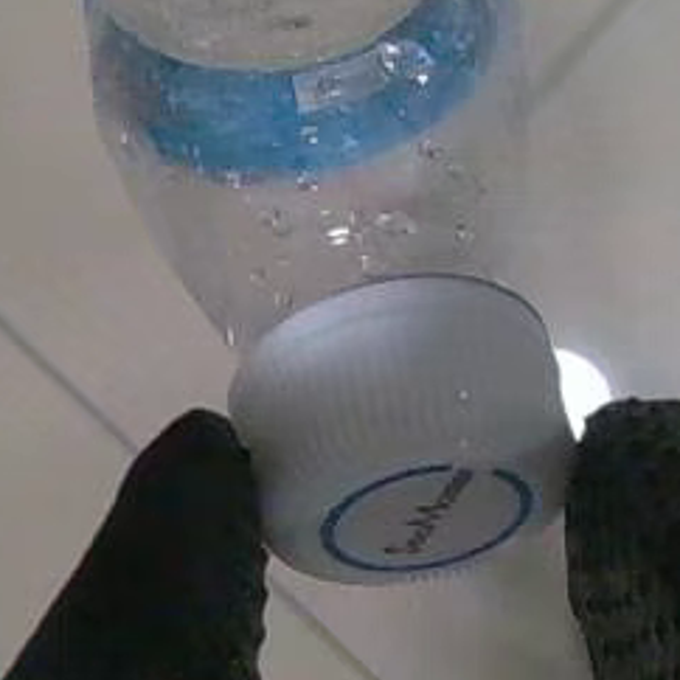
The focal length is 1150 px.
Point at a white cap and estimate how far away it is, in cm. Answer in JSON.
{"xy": [403, 420], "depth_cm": 9.5}
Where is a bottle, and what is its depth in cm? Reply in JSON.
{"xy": [302, 9], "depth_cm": 12.4}
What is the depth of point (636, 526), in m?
0.08
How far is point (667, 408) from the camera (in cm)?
9.4
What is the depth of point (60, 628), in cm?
7.3
